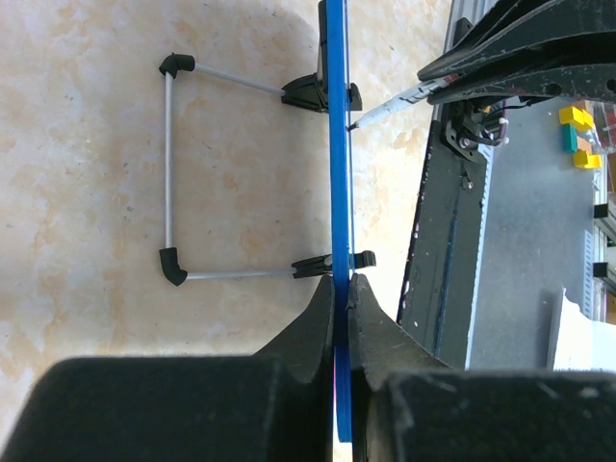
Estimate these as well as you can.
farther from camera (the spot at pixel (538, 366) vs the spot at pixel (324, 200)) - The spot at pixel (538, 366).
Distance (the spot at pixel (438, 394), the spot at pixel (163, 320)) - 0.269 metres.
depth to the spot at pixel (612, 295) - 0.802 metres.
